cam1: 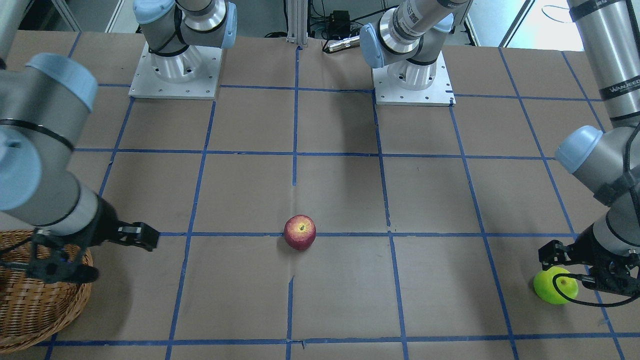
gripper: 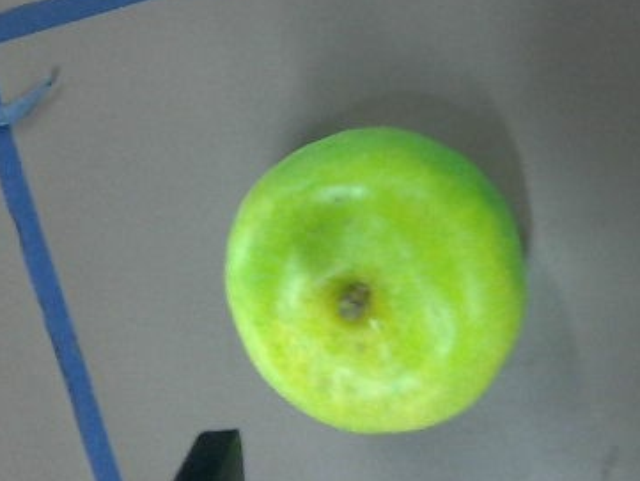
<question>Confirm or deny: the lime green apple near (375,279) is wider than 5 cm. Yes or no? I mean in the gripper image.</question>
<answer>Yes.</answer>
